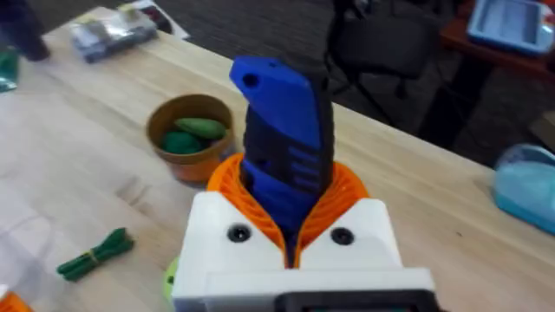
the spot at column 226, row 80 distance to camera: 0.72 m.
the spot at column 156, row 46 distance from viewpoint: 0.81 m.
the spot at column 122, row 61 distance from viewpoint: 0.77 m.
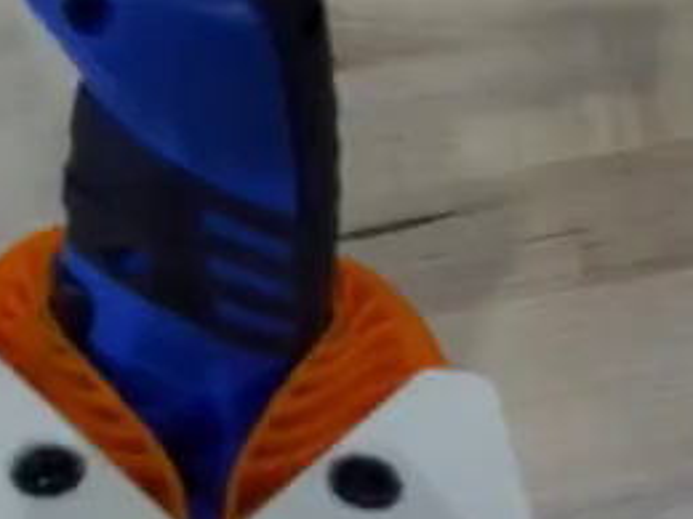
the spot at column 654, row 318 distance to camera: 0.38 m.
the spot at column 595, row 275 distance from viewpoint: 0.37 m.
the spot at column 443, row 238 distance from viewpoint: 0.36 m.
